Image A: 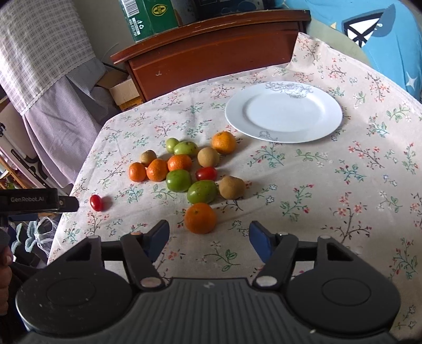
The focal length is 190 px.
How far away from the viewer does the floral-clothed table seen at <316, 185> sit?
7.9 inches

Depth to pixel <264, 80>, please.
16.1 inches

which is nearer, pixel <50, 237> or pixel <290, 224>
pixel <290, 224>

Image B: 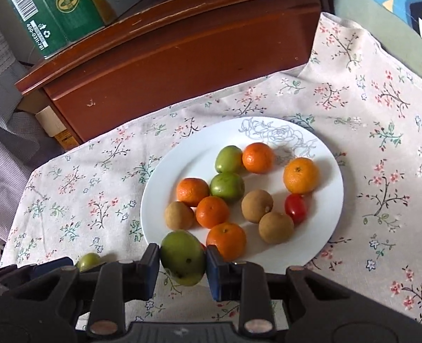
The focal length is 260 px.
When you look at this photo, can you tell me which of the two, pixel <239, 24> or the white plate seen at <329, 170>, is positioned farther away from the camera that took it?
pixel <239, 24>

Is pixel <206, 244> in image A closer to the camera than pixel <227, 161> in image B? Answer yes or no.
yes

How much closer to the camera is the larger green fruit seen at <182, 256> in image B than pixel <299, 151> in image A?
4.6 inches

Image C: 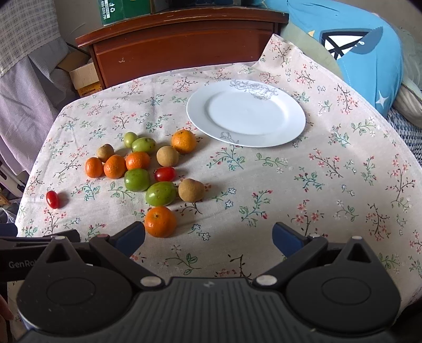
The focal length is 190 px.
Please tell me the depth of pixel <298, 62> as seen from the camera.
12.9 inches

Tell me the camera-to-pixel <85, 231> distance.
7.9 inches

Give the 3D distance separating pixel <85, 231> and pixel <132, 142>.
5.6 inches

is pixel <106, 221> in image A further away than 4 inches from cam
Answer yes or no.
yes

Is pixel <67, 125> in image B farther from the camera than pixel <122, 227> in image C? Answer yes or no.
yes

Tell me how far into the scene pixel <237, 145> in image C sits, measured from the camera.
10.1 inches

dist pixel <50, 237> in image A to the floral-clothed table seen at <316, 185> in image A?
29.6 inches

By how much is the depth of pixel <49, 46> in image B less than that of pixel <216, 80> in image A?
6.3 inches

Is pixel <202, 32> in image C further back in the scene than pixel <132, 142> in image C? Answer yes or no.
yes

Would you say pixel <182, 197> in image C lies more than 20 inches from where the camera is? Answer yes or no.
no

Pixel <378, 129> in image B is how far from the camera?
10.0 inches

